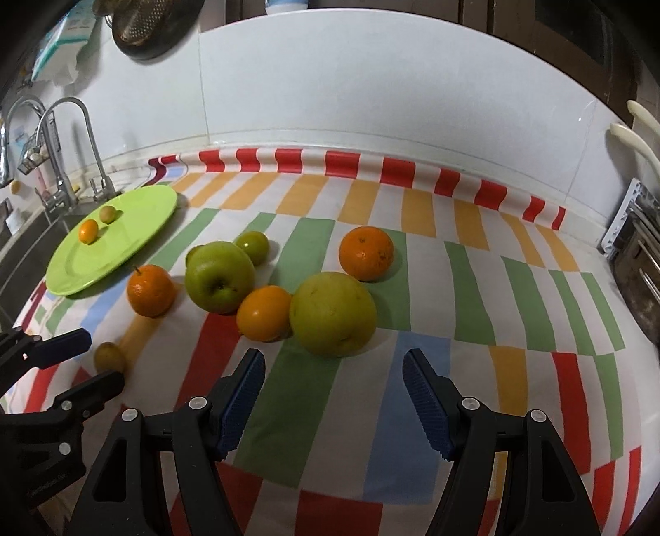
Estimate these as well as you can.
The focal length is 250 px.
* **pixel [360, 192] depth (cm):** 29.8
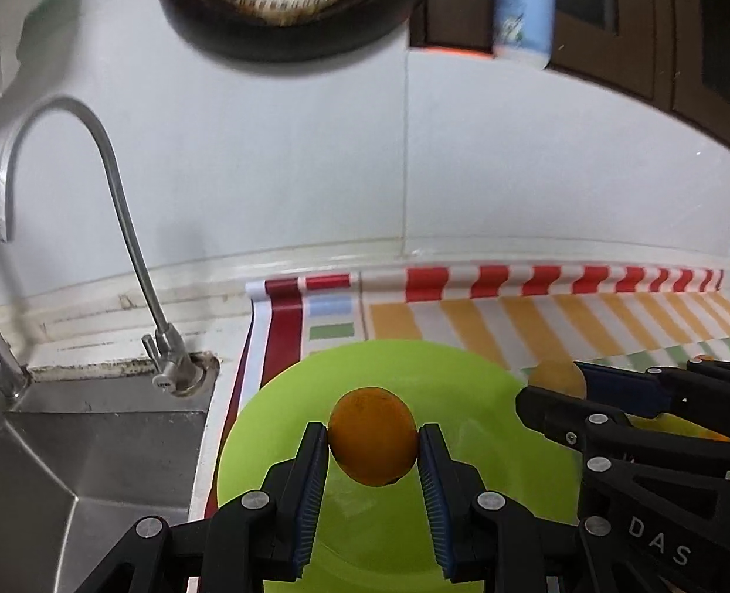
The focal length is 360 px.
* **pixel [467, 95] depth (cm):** 28.2
